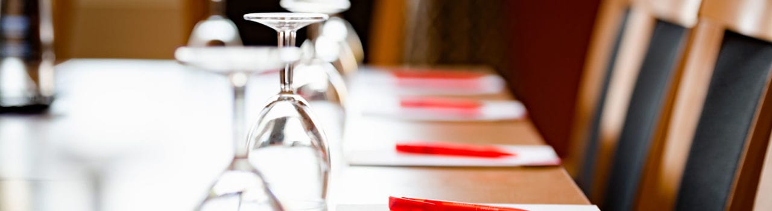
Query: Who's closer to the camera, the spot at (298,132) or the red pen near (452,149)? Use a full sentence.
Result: Between the spot at (298,132) and the red pen near (452,149), the one that comes first in depth is the spot at (298,132).
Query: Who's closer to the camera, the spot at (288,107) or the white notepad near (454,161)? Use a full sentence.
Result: Between the spot at (288,107) and the white notepad near (454,161), the one that comes first in depth is the spot at (288,107).
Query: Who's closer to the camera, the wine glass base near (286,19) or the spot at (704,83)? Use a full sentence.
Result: Between the wine glass base near (286,19) and the spot at (704,83), the one that comes first in depth is the wine glass base near (286,19).
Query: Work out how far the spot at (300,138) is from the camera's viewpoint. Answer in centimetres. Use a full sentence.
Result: The depth of the spot at (300,138) is 106.7 centimetres.
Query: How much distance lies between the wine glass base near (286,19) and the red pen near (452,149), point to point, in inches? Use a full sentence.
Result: Taking depth into account, the wine glass base near (286,19) and the red pen near (452,149) are 14.2 inches apart.
